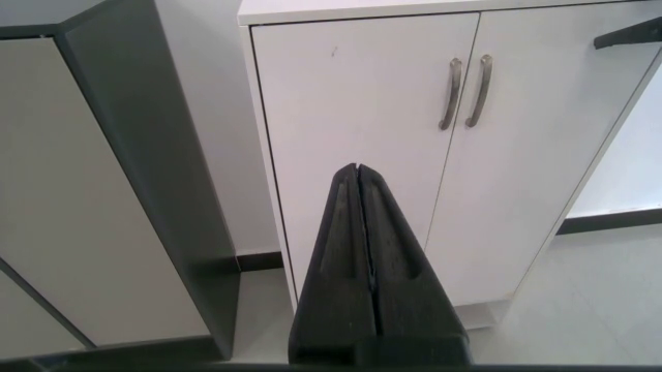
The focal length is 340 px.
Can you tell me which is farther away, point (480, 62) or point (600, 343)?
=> point (600, 343)
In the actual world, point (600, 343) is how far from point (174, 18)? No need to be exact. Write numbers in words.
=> eight hundred eighty-seven millimetres
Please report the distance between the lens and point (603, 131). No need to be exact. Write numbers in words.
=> three hundred seventy-four millimetres
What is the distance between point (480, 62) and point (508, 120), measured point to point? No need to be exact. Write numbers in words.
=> seventy-eight millimetres
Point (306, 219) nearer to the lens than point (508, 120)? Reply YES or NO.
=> NO
